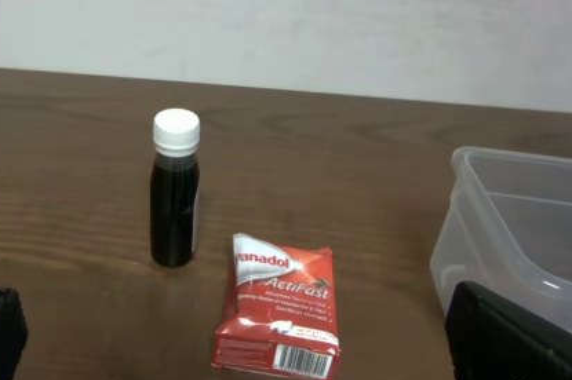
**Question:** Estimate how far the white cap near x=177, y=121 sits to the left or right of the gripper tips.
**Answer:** I'd say 3.0 centimeters left.

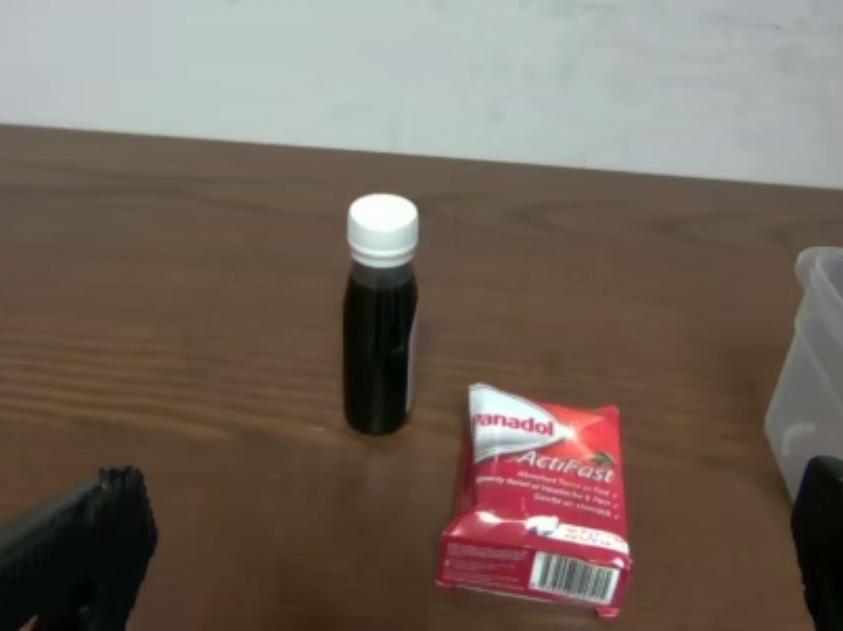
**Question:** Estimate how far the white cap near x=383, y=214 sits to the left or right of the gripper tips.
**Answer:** I'd say 3.0 centimeters left.

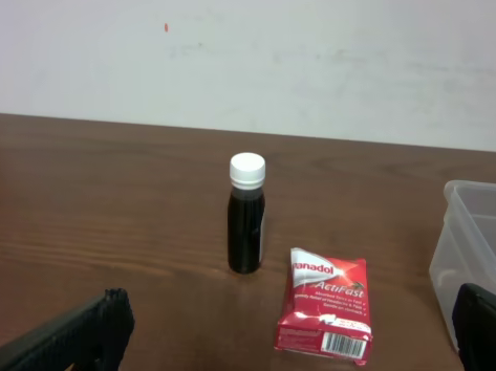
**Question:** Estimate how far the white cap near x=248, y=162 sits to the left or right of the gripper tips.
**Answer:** I'd say 3.0 centimeters left.

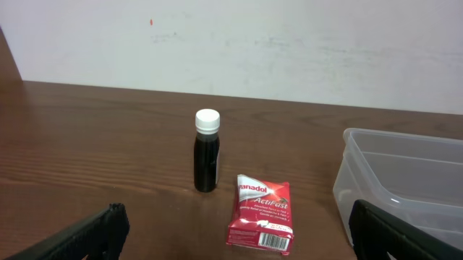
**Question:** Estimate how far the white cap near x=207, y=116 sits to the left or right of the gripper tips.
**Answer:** I'd say 3.0 centimeters left.

